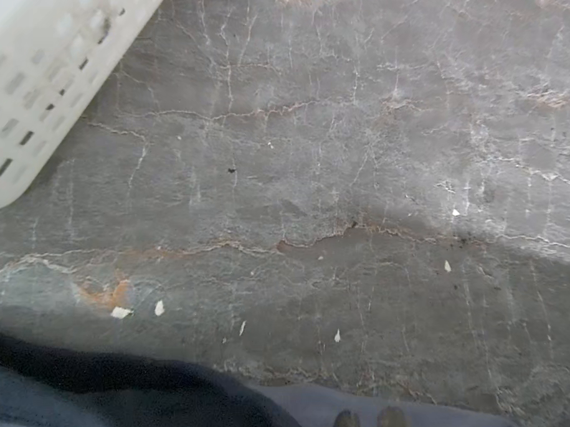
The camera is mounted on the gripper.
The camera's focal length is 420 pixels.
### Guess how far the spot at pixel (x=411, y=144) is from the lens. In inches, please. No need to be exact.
8

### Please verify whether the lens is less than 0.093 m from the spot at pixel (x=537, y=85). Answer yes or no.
no

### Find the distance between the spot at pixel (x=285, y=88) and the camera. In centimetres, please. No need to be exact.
20

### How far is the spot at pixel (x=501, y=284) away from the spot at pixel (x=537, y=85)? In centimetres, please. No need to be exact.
10

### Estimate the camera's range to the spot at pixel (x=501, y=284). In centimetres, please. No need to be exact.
18

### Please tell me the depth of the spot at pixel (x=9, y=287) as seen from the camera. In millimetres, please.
188

